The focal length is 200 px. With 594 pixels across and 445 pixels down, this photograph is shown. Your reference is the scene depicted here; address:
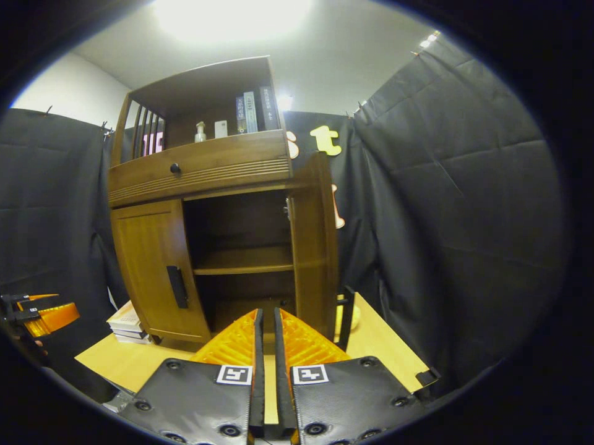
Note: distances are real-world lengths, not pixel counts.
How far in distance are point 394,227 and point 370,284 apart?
17.73 inches

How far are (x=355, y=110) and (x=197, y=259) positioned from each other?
1529mm

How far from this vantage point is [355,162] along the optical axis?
4.090 feet

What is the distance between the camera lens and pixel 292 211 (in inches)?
17.12

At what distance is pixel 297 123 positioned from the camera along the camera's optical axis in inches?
48.09

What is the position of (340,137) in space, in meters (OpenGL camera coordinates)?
(0.322, 0.674, -1.265)

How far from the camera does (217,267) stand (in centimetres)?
50.7

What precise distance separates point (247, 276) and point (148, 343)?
1.889 ft

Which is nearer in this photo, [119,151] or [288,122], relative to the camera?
[119,151]

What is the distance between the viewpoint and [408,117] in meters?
0.728

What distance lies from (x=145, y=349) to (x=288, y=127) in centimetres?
158.8

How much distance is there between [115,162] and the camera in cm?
41.1

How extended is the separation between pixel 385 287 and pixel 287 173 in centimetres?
96.2

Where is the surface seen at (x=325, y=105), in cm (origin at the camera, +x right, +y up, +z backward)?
(25.3, 98.6, -124.5)

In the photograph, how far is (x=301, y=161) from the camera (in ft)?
3.960

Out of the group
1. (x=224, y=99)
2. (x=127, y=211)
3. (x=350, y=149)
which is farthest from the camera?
(x=350, y=149)

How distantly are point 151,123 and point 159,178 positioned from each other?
20.94 inches

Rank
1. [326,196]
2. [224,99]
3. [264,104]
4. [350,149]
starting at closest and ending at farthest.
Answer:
[326,196] → [264,104] → [224,99] → [350,149]

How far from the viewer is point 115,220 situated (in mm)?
403

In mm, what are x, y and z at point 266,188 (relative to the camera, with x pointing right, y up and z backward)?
(-69, 93, -459)

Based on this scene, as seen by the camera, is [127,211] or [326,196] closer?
[326,196]

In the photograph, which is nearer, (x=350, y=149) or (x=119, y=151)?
(x=119, y=151)

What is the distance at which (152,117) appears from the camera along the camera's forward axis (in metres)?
0.615
